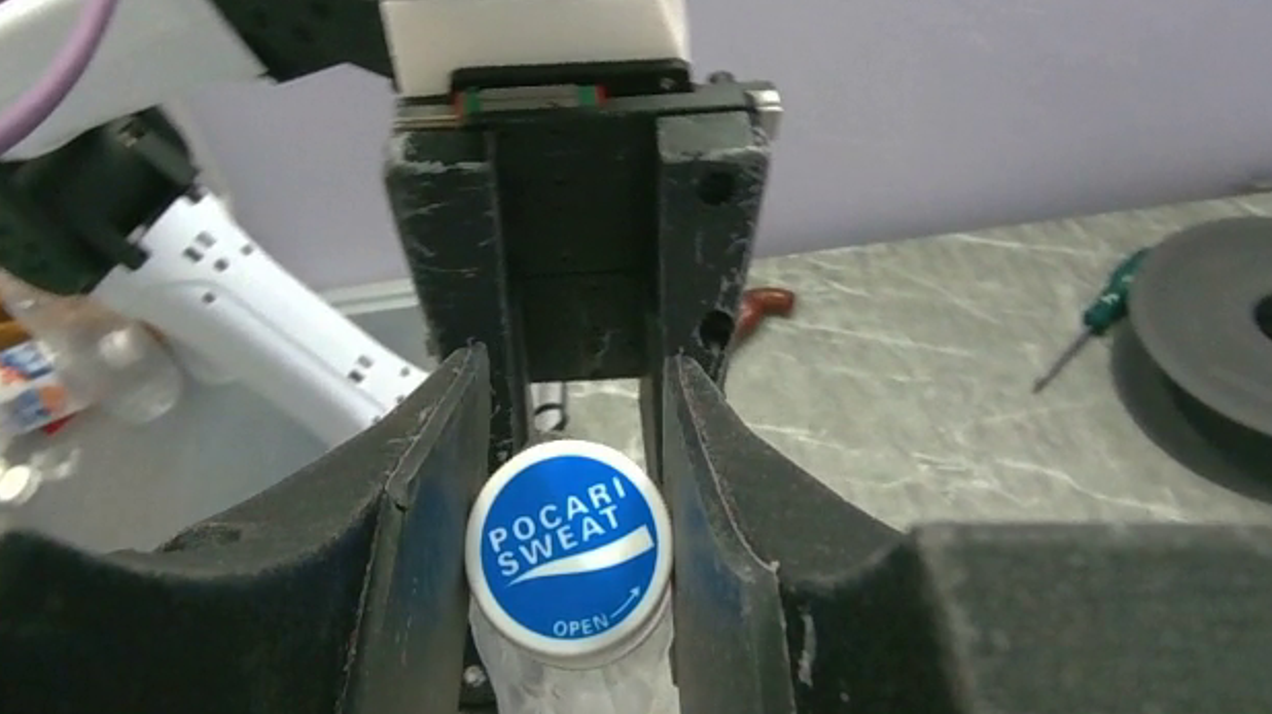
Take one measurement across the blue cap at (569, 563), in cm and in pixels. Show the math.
Actual span ≈ 3.0 cm
Opposite edges: (569, 441), (569, 665)
Span in the image = 665 − 441 = 224 px
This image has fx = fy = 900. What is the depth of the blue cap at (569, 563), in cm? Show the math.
Depth = focal length × actual span / span in the image = 900 × 3.0 / 224 = 12.1 cm
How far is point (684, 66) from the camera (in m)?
0.180
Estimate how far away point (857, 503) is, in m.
0.606
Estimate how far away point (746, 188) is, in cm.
17.4
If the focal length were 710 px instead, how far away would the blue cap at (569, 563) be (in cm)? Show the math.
Depth = focal length × actual span / span in the image = 710 × 3.0 / 224 = 9.5 cm
